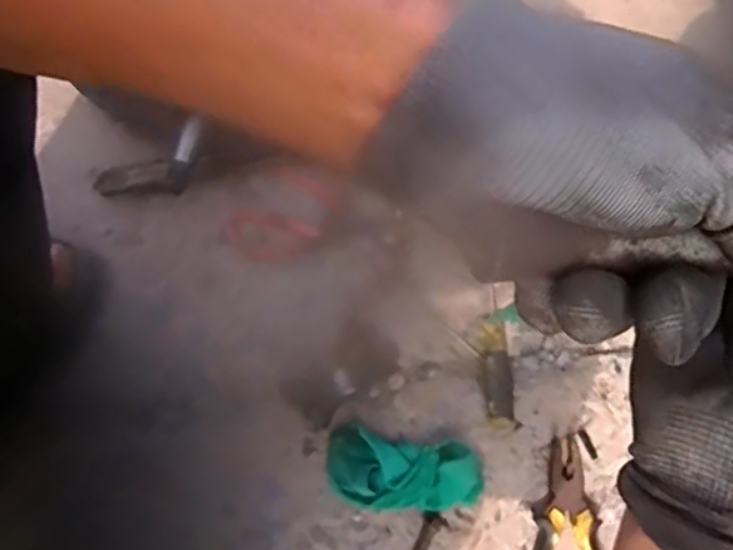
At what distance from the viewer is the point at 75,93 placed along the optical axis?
80.6 cm

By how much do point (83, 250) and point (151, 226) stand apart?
0.229 ft

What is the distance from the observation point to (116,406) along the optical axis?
2.291 feet

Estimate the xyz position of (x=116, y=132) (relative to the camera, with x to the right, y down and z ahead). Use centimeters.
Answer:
(-26.9, -15.4, 78.3)

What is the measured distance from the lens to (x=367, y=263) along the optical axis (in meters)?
0.733

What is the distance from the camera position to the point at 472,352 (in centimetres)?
70.9

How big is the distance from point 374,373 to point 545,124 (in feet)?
1.755

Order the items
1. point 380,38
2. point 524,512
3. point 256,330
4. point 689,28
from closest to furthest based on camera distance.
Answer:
point 380,38
point 524,512
point 256,330
point 689,28

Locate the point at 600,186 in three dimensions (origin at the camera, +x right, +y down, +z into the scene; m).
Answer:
(0.057, -0.021, 0.170)

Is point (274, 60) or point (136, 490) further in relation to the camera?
point (136, 490)

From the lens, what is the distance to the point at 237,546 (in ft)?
2.192

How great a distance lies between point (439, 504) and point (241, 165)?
1.307 ft

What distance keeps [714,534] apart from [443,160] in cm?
17.1

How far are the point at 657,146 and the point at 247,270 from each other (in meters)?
0.614

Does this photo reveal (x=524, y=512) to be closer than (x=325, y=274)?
Yes

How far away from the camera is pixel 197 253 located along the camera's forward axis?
75.2 centimetres

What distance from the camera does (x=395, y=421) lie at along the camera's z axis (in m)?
0.688

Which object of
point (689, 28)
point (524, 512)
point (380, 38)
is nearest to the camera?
point (380, 38)

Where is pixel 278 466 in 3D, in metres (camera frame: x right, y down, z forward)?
(-0.083, 0.180, 0.674)

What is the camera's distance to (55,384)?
701mm

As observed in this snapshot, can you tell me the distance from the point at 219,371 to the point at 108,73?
0.518 meters

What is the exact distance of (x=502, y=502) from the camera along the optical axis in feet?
2.179

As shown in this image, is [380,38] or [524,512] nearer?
[380,38]
